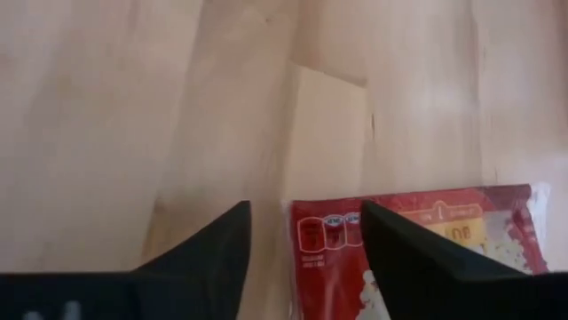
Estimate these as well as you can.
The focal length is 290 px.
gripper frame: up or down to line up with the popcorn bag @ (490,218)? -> down
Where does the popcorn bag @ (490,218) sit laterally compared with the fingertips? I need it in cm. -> 10.6 cm to the right
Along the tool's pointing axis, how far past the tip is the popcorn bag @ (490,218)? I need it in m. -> about 0.043 m
